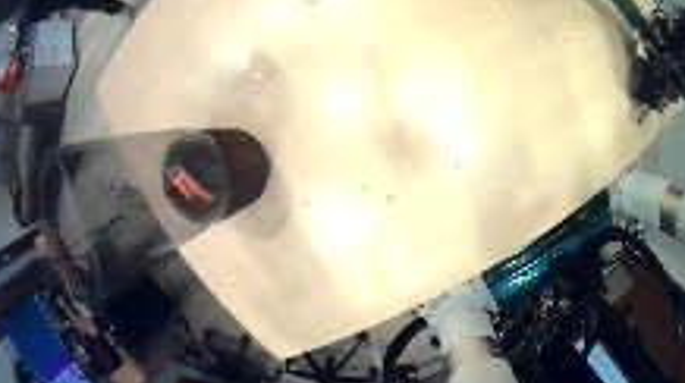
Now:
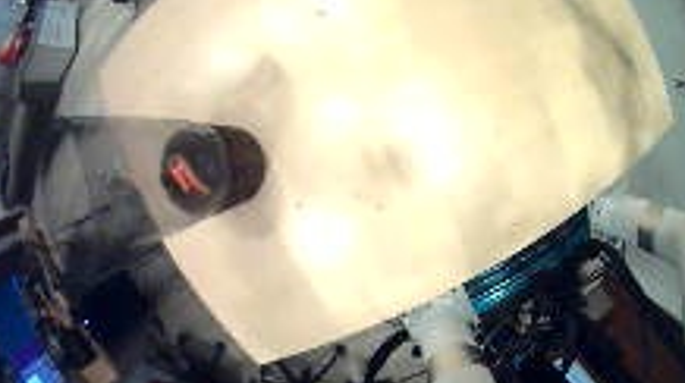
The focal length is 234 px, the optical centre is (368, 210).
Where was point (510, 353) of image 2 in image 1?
[531, 338]
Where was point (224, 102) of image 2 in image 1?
[223, 103]
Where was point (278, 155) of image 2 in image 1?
[280, 154]
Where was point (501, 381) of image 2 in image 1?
[520, 369]
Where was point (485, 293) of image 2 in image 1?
[503, 281]
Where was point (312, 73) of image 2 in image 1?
[309, 66]
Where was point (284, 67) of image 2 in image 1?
[280, 63]
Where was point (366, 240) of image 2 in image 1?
[377, 234]
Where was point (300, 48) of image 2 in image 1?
[294, 41]
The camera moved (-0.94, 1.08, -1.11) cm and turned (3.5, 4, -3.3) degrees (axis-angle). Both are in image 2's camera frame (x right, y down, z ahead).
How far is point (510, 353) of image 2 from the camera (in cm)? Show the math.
In image 1: (531, 338)
Lens distortion: too large to triangulate
Depth by eye ≈ 53.0 cm
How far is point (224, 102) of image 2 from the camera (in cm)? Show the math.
In image 1: (223, 103)
Lens distortion: too large to triangulate
Depth by eye ≈ 29.9 cm
